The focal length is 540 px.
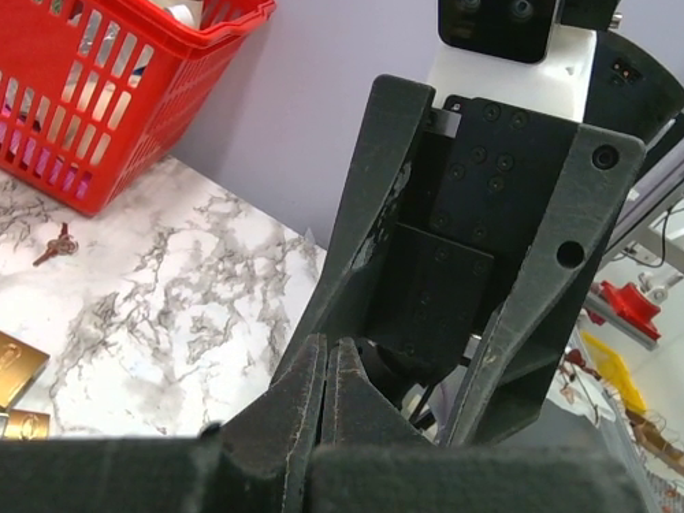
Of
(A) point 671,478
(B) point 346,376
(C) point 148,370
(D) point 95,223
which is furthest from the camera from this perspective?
(A) point 671,478

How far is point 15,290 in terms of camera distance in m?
0.457

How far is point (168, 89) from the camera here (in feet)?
1.608

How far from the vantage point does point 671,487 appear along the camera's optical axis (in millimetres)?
2114

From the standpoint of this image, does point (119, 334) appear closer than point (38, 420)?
No

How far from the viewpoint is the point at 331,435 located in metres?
0.080

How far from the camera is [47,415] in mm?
382

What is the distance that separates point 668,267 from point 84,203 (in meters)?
1.404

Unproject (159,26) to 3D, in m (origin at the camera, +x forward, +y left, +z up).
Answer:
(0.432, 0.144, 0.181)

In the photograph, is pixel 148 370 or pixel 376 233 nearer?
pixel 376 233

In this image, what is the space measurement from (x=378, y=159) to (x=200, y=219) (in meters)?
0.539

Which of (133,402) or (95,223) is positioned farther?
(95,223)

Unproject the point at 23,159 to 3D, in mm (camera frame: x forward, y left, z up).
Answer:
(540, 315, 96)

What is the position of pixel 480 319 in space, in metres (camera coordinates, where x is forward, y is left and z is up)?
(0.197, -0.052, -0.023)

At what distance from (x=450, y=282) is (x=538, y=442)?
643 millimetres

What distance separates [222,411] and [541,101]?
39.9cm

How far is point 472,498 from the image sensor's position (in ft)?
0.102

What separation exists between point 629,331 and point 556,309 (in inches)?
55.45

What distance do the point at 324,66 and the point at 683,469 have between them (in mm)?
2430

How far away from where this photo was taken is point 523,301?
0.148 m

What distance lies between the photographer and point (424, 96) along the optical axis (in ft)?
0.605

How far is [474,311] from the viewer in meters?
0.195

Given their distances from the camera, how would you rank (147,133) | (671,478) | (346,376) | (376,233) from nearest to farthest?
1. (346,376)
2. (376,233)
3. (147,133)
4. (671,478)
